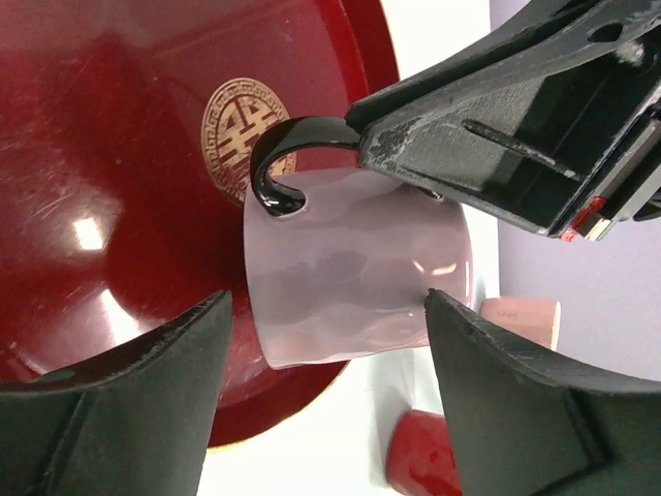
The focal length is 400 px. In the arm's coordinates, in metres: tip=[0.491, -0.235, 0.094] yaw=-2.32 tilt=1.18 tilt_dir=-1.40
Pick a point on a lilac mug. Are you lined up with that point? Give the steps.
Lilac mug: at (349, 245)
Going straight down, the gripper lands at: (322, 298)
Error right in the image ≈ 0.006 m
Error up in the image ≈ 0.020 m
Image right, in the arm's axes = (cos(yaw), sin(yaw)) = (cos(-2.32), sin(-2.32)) = (-0.681, -0.732)
Image up, in the arm's axes = (-sin(yaw), cos(yaw)) = (0.732, -0.681)
Move = error right × image right + error up × image up = 0.006 × (-0.681, -0.732) + 0.020 × (0.732, -0.681) = (0.011, -0.018) m
New position = tip + move = (0.491, -0.235) + (0.011, -0.018) = (0.502, -0.253) m
Distance to move = √(0.011² + (-0.018)²) = 0.021 m
Lined up (within 0.02 m)? 0.021 ≥ 0.02, so no
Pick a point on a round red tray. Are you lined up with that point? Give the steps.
Round red tray: at (136, 105)
Going straight down, the gripper lands at: (322, 298)
Error right in the image ≈ -0.031 m
Error up in the image ≈ 0.076 m
Image right, in the arm's axes = (cos(yaw), sin(yaw)) = (cos(-2.32), sin(-2.32)) = (-0.681, -0.732)
Image up, in the arm's axes = (-sin(yaw), cos(yaw)) = (0.732, -0.681)
Move = error right × image right + error up × image up = -0.031 × (-0.681, -0.732) + 0.076 × (0.732, -0.681) = (0.077, -0.029) m
New position = tip + move = (0.491, -0.235) + (0.077, -0.029) = (0.568, -0.264) m
Distance to move = √(0.077² + (-0.029)²) = 0.082 m
Lined up (within 0.02 m)? 0.082 ≥ 0.02, so no
